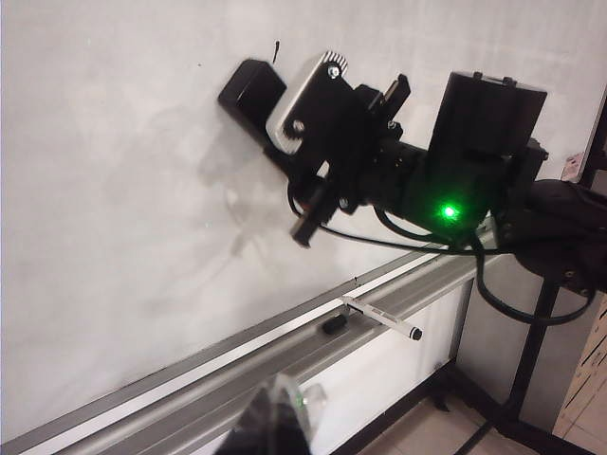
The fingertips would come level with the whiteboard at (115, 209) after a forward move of 24.4 cm.
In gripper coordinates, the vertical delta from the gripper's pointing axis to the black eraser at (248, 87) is 0.9 cm up.
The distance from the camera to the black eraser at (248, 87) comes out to 35.7 cm.
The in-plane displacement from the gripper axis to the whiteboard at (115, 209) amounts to 15.0 cm to the left and 7.4 cm down.
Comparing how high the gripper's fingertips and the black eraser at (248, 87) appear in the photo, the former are lower.
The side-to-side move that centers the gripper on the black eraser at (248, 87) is 4.5 cm to the left.
